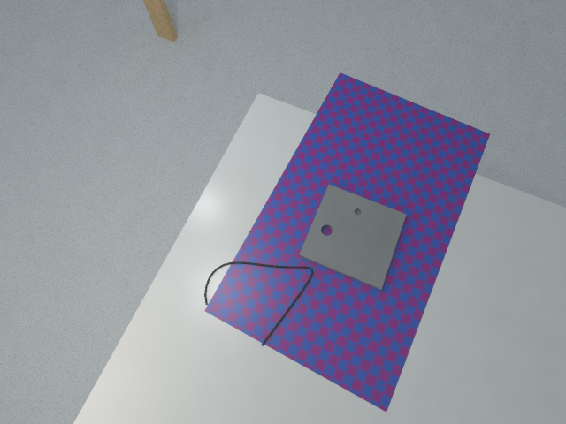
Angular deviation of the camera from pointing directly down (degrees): 19
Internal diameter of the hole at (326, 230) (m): 0.026
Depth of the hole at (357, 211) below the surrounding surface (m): 0.010
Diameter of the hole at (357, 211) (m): 0.016
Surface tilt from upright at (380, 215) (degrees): 90
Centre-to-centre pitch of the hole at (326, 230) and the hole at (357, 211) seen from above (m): 0.084
